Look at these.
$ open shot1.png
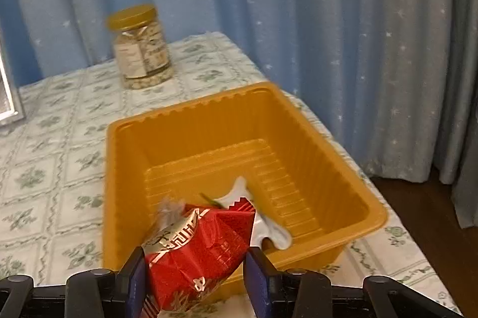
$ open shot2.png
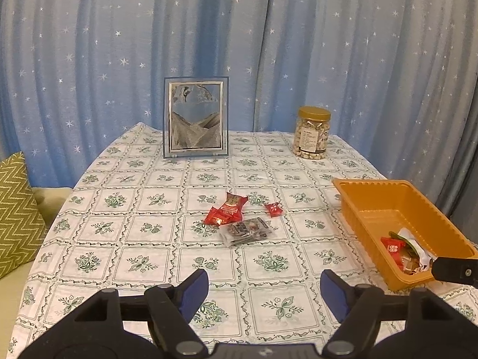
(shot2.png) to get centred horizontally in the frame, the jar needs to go left.
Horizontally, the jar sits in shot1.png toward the left.
